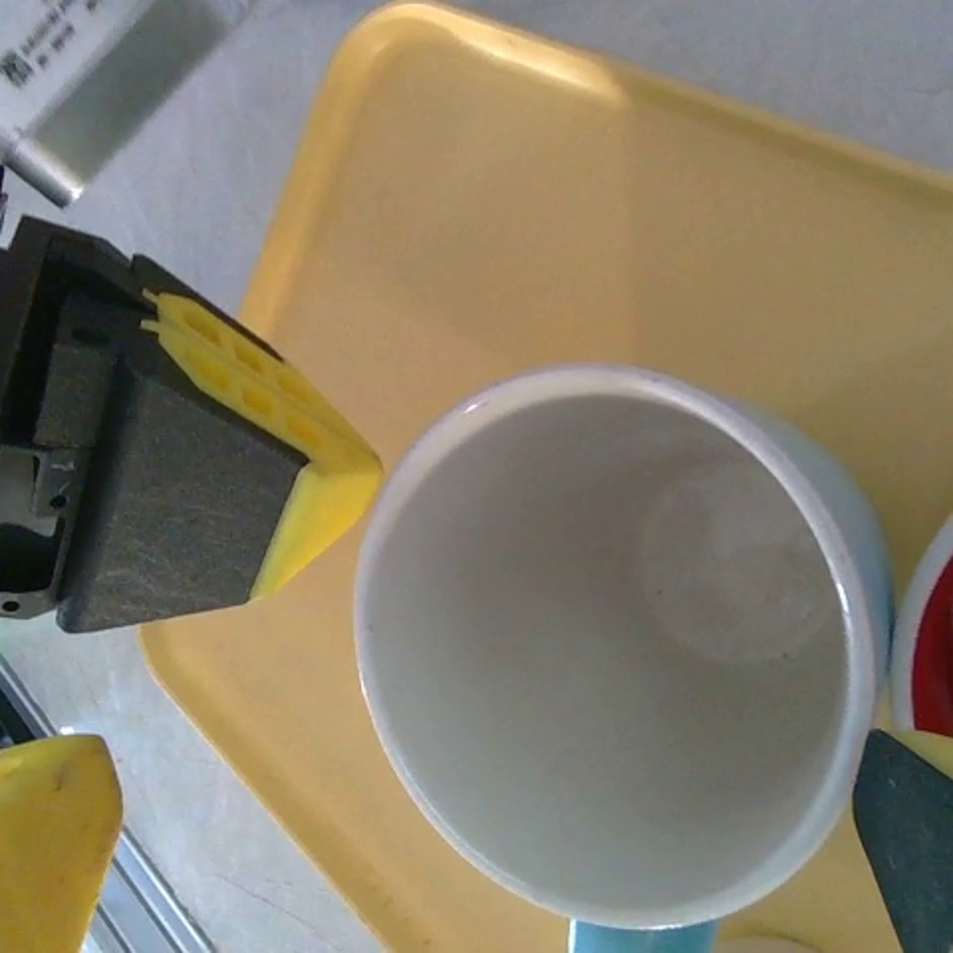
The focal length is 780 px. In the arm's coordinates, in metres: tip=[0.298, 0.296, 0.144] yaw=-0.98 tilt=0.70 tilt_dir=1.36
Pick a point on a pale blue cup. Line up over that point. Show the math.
Pale blue cup: pixel (624, 580)
Going straight down, the gripper lands at: (731, 625)
Gap right in the image: about -0.025 m
Gap up in the image: about 0.011 m
Image right, in the arm's axes = (cos(yaw), sin(yaw)) = (cos(-0.98), sin(-0.98)) = (0.557, -0.830)
Image up, in the arm's axes = (-sin(yaw), cos(yaw)) = (0.830, 0.557)
Move = gap right * image right + gap up * image up = -0.025 * (0.557, -0.830) + 0.011 * (0.830, 0.557) = (-0.005, 0.027) m
Goal = tip + move = (0.298, 0.296) + (-0.005, 0.027) = (0.293, 0.323) m
Length of the move = sqrt((-0.005)^2 + 0.027^2) = 0.027 m
Lined up already (within 0.02 m)? 0.027 >= 0.02, so no
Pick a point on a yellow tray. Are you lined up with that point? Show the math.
Yellow tray: pixel (509, 203)
Going straight down, the gripper lands at: (731, 625)
Gap right in the image: about -0.063 m
Gap up in the image: about 0.123 m
Image right, in the arm's axes = (cos(yaw), sin(yaw)) = (cos(-0.98), sin(-0.98)) = (0.557, -0.830)
Image up, in the arm's axes = (-sin(yaw), cos(yaw)) = (0.830, 0.557)
Move = gap right * image right + gap up * image up = -0.063 * (0.557, -0.830) + 0.123 * (0.830, 0.557) = (0.067, 0.121) m
Goal = tip + move = (0.298, 0.296) + (0.067, 0.121) = (0.365, 0.417) m
Length of the move = sqrt(0.067^2 + 0.121^2) = 0.138 m
Lined up (within 0.02 m)? 0.138 >= 0.02, so no
